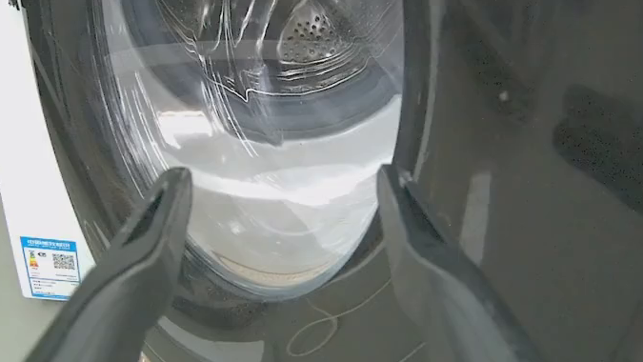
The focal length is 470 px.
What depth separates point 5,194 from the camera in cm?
52.4

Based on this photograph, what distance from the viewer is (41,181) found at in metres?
0.518

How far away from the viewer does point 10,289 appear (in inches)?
26.18

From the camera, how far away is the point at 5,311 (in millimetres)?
633
